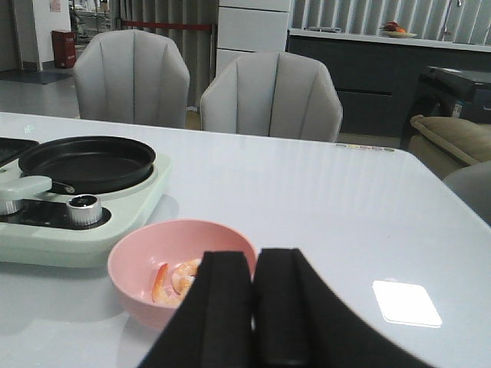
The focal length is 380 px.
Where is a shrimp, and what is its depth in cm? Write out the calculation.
Pixel: (185, 274)
Edges: (175, 291), (191, 260)
Apparent span = √((191 − 175)² + (291 − 260)²) = 35 px
True span ≈ 3.7 cm
Depth = focal length × true span / apparent span = 380 × 3.7 / 35 = 40.2 cm
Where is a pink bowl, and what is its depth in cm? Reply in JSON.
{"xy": [173, 241], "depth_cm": 39.0}
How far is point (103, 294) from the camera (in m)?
0.374
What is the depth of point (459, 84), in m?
1.733
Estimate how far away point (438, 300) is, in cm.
40.7
